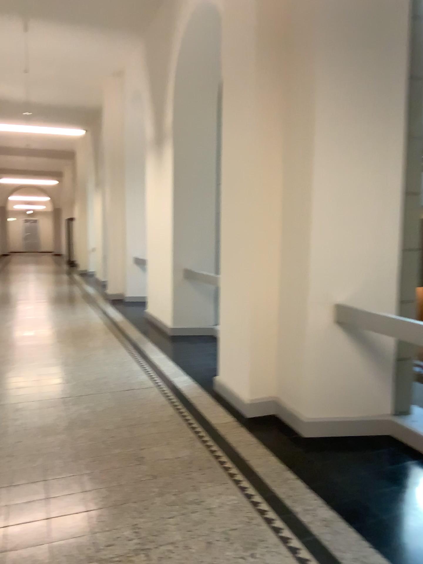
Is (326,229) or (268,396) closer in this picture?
(326,229)

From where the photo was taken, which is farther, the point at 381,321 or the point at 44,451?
the point at 44,451

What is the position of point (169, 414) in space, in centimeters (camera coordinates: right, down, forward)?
(-34, 106, 372)

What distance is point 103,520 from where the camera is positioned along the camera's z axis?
235 centimetres

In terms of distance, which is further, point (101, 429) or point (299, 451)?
point (101, 429)

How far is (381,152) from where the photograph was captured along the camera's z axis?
3.21 m

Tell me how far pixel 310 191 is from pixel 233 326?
131cm

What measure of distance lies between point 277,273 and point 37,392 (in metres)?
2.36

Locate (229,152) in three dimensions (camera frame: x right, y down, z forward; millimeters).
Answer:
(139, -1070, 3900)

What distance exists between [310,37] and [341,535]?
306cm

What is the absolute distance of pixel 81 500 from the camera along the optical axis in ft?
8.25

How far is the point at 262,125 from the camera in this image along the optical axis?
3496 mm

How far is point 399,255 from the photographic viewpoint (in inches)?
130

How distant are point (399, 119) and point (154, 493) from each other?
2851 millimetres

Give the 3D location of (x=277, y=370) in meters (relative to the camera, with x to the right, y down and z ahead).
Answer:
(0.52, 0.72, 3.74)

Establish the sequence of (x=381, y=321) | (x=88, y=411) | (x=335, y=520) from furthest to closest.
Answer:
(x=88, y=411), (x=381, y=321), (x=335, y=520)

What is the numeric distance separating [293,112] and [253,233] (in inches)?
36.8

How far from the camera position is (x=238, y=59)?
375 cm

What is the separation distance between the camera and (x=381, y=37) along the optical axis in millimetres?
3127

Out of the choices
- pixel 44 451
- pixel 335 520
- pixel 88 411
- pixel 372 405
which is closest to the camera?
pixel 335 520

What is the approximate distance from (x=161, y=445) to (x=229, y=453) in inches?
18.7

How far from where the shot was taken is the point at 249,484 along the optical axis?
2684 millimetres

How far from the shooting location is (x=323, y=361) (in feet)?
10.9
